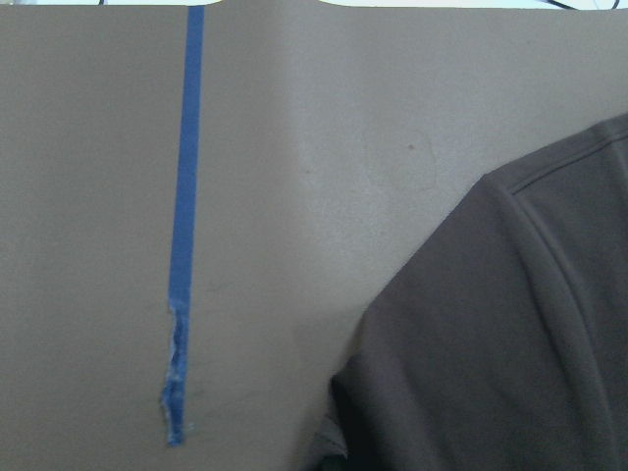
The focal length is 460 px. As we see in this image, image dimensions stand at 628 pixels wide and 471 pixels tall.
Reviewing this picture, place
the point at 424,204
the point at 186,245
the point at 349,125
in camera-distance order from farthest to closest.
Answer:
1. the point at 349,125
2. the point at 424,204
3. the point at 186,245

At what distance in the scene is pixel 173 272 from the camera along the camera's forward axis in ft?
0.69

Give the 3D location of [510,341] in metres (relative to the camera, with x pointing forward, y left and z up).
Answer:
(0.207, -0.089, -0.047)

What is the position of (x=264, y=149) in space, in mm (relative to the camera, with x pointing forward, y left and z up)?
(247, 27, 48)

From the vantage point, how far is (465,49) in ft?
0.97

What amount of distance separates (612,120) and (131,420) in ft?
1.01

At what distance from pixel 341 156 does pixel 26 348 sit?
0.17m

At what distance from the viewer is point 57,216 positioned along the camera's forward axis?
221 millimetres

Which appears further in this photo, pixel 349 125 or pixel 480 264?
pixel 349 125

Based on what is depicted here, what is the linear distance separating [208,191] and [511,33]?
231mm

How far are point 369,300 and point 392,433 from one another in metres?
0.06

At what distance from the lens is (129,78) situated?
264 millimetres

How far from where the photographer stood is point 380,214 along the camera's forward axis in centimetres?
23.5

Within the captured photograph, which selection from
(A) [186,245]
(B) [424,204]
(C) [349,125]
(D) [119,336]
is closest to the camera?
(D) [119,336]

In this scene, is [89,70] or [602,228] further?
[89,70]

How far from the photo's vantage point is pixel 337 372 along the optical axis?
197 millimetres

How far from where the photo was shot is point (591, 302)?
8.58 inches

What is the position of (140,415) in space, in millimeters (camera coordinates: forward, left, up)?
(184, 70, -72)

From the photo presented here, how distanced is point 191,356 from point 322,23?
0.732ft

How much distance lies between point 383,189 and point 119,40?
18.5 centimetres

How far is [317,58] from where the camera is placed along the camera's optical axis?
282 millimetres

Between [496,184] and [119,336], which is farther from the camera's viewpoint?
[496,184]

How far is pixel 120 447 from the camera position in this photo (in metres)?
0.18
